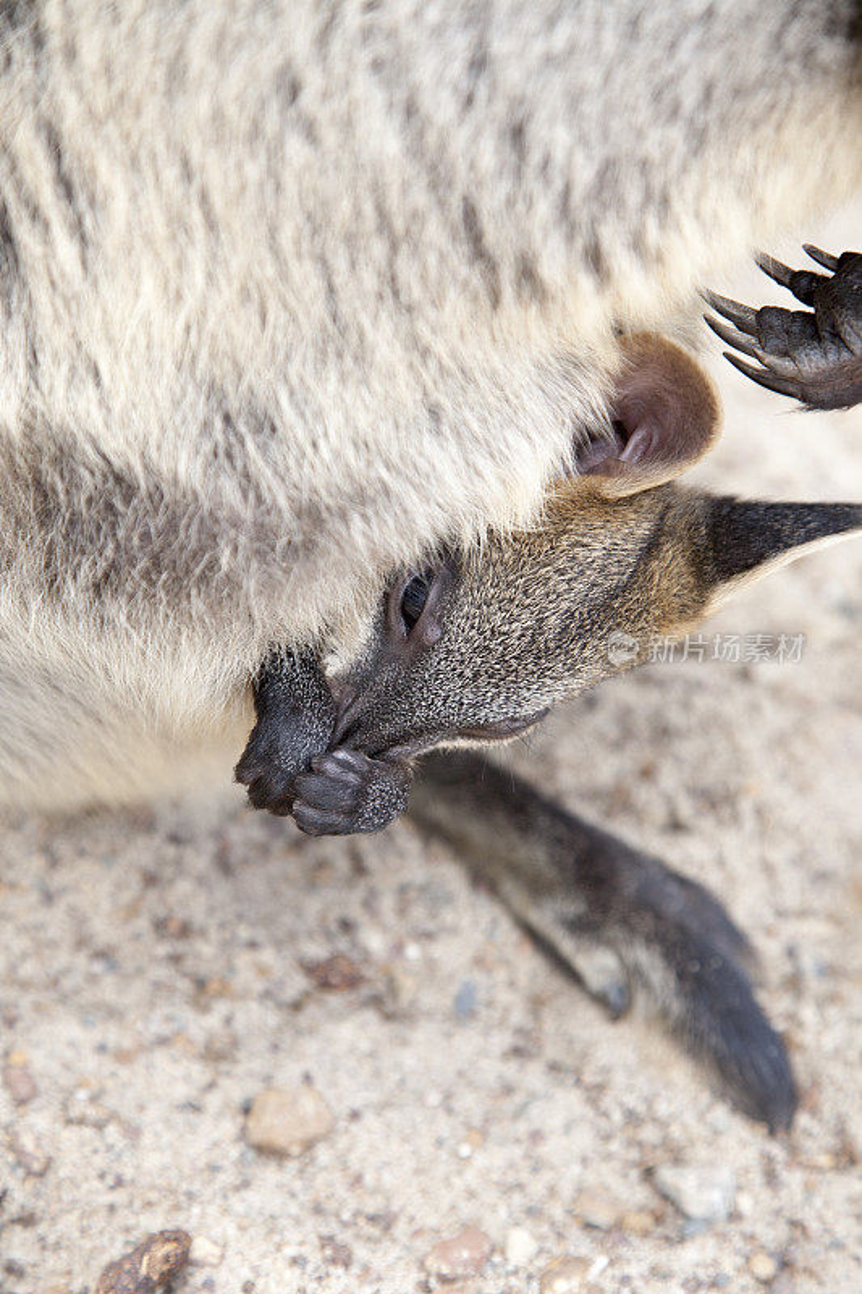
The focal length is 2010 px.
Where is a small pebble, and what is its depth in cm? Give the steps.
Pixel: (288, 1120)
Edge pixels: (246, 1129), (330, 1110)
Span in the image = sqrt((330 - 246)^2 + (1129 - 1110)^2) = 86 px
Real span: about 2.4 cm
Distance = focal length * real span / span in the image = 2010 * 2.4 / 86 = 56.1 cm
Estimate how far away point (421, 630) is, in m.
0.55
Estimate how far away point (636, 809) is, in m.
0.67
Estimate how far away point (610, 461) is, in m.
0.54
